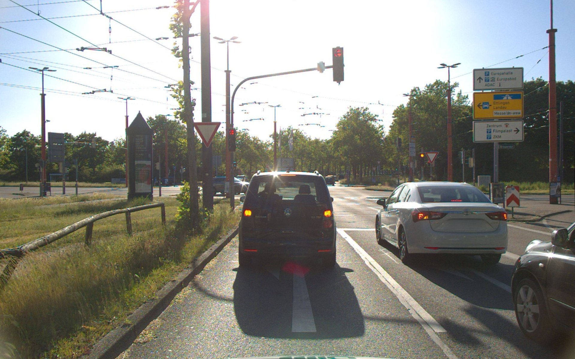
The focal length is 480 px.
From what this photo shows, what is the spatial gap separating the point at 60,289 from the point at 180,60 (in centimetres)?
851

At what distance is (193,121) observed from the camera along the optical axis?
1243 cm

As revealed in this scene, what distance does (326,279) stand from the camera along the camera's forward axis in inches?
291

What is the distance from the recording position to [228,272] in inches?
313

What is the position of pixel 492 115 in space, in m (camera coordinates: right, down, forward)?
(9.27, -2.68, 22.37)

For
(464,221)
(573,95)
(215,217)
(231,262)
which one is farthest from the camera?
(573,95)

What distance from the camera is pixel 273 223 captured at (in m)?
7.90

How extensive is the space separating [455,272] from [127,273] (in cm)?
510

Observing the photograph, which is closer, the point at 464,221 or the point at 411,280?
the point at 411,280

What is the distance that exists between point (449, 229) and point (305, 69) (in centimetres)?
1055

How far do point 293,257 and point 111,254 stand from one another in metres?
3.00

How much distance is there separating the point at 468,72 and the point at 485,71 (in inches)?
31.3

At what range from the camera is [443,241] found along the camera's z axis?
810 cm

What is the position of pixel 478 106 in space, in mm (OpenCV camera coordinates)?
(8642, -3122, 22456)

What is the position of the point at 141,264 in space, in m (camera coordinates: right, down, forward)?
(-2.26, 1.26, 7.28)

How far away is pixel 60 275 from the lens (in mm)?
5584

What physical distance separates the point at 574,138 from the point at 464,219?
63.3 meters

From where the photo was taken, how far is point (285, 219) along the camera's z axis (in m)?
8.00

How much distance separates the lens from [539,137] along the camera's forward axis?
63.6 metres

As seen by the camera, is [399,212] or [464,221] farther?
[399,212]

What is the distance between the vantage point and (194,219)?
12.3 metres

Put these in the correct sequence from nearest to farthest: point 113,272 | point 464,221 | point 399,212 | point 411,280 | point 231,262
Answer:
point 113,272
point 411,280
point 464,221
point 231,262
point 399,212

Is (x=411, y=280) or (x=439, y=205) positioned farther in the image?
(x=439, y=205)
